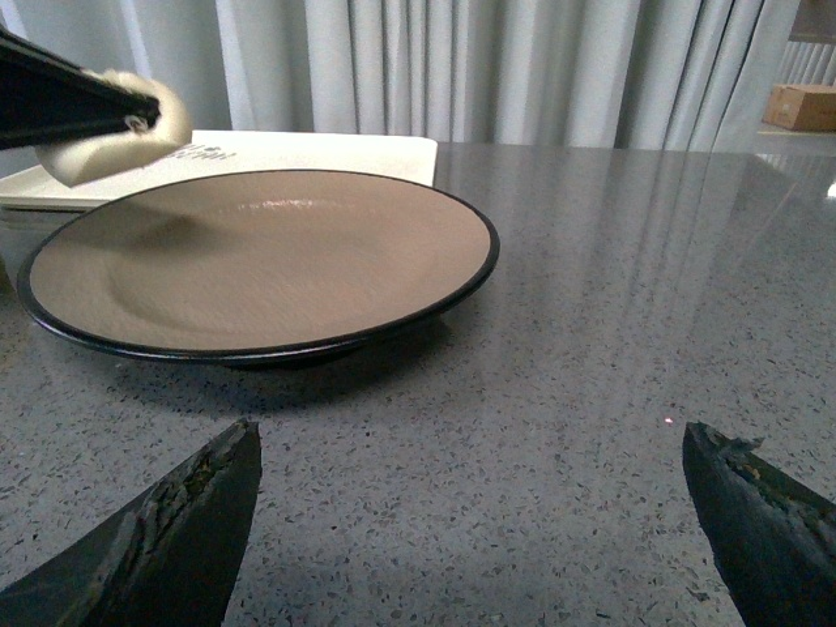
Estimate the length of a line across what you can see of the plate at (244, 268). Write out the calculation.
Physical size ≈ 20.3 cm
Edges: (18, 288), (497, 247)
Size in the image = √((497 - 18)² + (288 - 247)²) = 481 px
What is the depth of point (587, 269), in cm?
35.0
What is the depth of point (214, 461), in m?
0.083
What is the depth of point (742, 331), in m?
0.284
